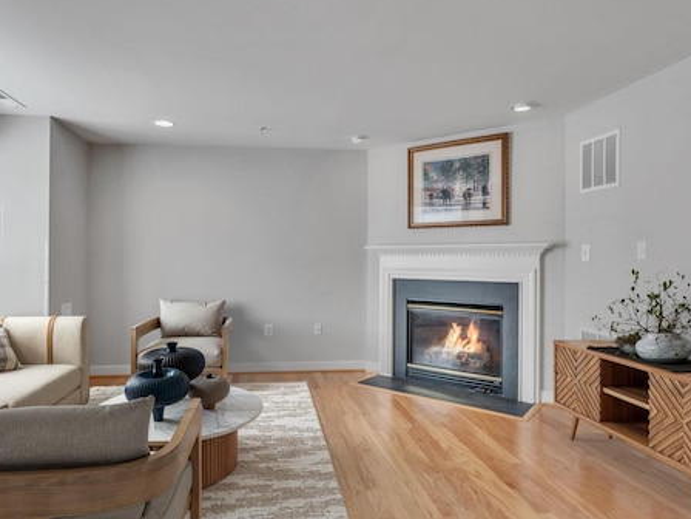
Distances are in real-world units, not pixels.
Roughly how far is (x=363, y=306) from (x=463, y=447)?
86.2 inches

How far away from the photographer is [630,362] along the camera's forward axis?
2.80 m

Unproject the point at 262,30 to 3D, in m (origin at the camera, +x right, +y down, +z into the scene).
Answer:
(-0.43, -1.17, 2.38)

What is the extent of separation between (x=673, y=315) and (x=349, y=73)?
8.09 ft

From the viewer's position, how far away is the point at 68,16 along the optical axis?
2.17 metres

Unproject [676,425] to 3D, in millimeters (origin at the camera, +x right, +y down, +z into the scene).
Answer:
(1628, 822, 2478)

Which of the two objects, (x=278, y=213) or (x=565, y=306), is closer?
(x=565, y=306)

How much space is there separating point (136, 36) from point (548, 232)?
344 centimetres

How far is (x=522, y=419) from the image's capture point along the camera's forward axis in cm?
369

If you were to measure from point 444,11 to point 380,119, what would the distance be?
1.73m

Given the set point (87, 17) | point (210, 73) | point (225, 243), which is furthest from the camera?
point (225, 243)

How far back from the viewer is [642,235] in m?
3.25

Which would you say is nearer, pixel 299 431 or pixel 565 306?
pixel 299 431

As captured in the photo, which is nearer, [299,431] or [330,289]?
[299,431]

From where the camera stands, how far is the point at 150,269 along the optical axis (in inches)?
185

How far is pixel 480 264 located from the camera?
440cm

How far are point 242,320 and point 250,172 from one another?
61.6 inches

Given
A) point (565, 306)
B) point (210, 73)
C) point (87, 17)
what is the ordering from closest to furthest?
point (87, 17), point (210, 73), point (565, 306)

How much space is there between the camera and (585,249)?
3820 millimetres

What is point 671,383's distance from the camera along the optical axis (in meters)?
2.51

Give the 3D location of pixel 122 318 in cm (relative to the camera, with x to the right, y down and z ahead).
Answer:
(-229, 61, 465)

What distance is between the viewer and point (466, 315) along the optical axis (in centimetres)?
454

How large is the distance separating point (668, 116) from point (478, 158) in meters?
1.57
